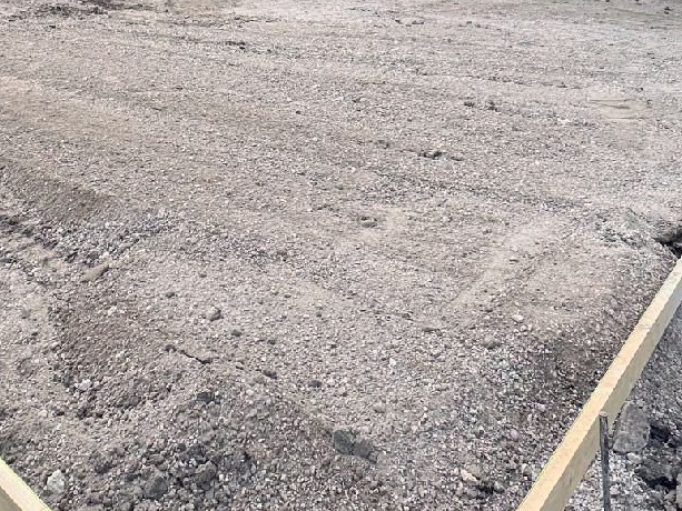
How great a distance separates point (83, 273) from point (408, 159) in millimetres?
3002

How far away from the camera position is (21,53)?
11.3 meters

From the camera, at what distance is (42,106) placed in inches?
353

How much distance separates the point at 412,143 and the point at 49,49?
5416 mm

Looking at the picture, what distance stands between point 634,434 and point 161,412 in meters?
2.13

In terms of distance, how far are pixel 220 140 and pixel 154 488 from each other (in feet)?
15.0

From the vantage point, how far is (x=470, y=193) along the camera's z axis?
23.4 feet

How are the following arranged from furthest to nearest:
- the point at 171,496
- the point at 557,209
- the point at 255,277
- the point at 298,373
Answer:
the point at 557,209 → the point at 255,277 → the point at 298,373 → the point at 171,496

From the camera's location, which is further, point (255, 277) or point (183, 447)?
point (255, 277)

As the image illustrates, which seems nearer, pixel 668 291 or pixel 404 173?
pixel 668 291

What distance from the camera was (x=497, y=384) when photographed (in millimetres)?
4754

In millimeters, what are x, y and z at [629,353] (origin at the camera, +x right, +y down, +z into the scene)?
(1363, 467, 4832)

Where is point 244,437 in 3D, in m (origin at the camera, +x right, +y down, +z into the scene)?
(-0.41, 0.77, 4.26)

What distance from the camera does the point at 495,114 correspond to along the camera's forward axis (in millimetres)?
9376

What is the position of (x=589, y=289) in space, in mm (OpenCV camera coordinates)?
(1390, 191, 5713)

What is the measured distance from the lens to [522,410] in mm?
4625

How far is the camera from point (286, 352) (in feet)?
16.0

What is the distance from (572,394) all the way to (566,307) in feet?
2.65

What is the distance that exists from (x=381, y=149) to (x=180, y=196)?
1.96 metres

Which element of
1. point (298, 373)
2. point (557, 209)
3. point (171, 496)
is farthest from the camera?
point (557, 209)

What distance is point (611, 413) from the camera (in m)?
4.49

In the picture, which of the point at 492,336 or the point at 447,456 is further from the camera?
the point at 492,336

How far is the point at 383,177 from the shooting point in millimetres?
7403
